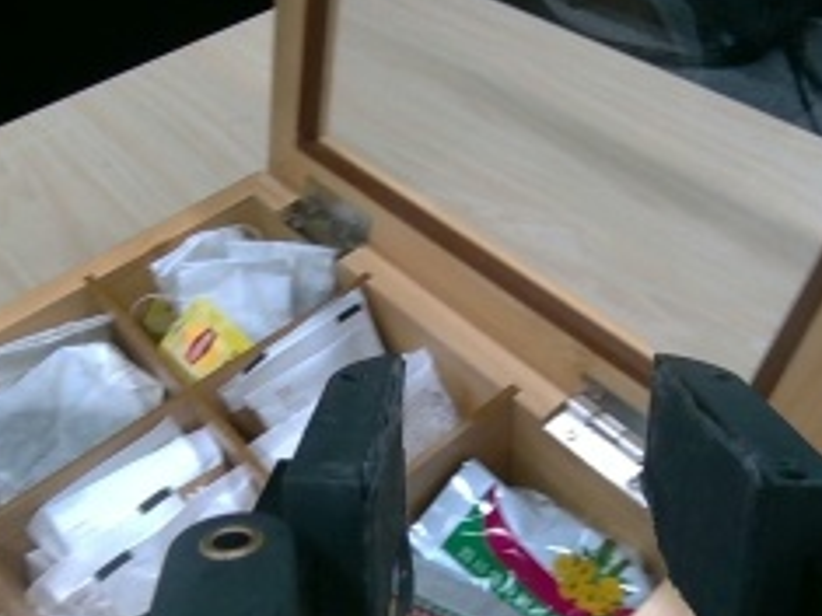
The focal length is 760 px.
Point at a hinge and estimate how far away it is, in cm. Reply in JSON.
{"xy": [599, 425], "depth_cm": 21.7}
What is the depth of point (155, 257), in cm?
27.5
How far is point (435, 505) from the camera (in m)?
0.22
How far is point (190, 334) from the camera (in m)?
0.26
